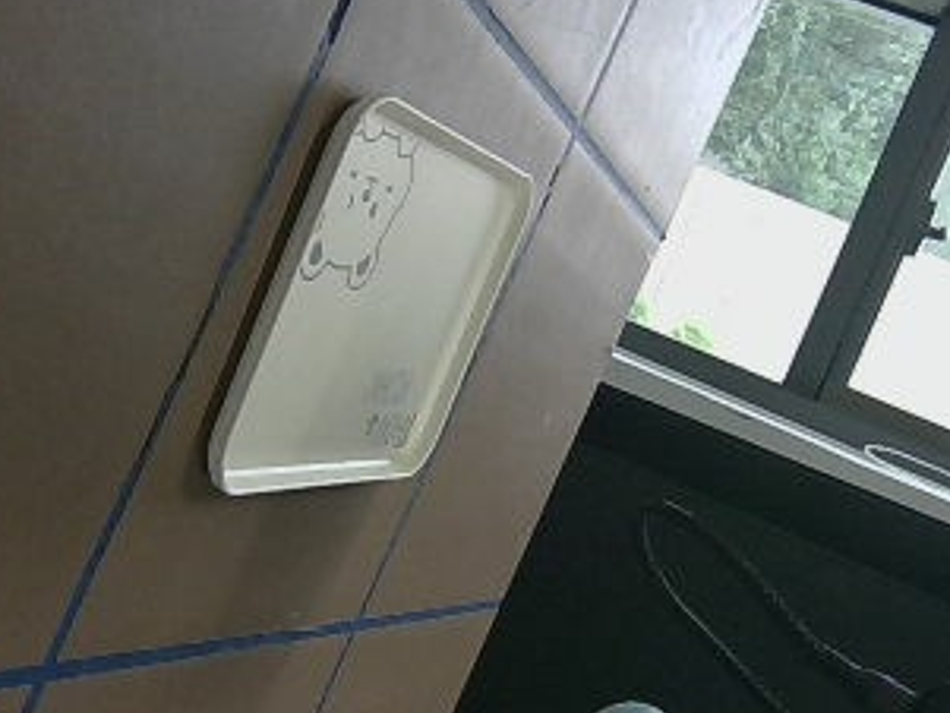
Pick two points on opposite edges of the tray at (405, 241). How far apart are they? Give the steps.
Actual size ≈ 22.3 cm
Edges: (302, 486), (450, 131)
Size in the image = √((450 - 302)² + (486 - 131)²) = 385 px
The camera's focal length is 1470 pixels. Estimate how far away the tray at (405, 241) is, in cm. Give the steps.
Depth = focal length × actual size / size in the image = 1470 × 22.3 / 385 = 85.1 cm
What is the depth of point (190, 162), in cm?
61.9
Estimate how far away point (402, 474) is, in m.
0.98
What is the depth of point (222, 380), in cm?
72.1
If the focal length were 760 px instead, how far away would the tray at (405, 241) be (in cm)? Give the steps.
Depth = focal length × actual size / size in the image = 760 × 22.3 / 385 = 44.0 cm
